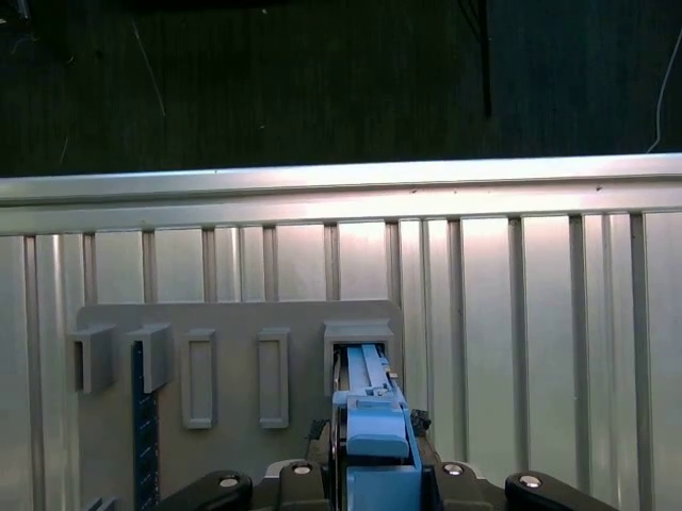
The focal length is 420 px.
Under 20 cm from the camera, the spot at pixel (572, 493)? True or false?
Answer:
true
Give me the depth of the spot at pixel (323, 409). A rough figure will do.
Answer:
approx. 26 cm
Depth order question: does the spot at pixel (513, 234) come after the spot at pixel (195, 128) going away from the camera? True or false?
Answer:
false
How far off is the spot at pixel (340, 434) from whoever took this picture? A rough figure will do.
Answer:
approx. 13 cm
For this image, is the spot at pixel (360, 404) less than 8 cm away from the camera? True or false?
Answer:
false
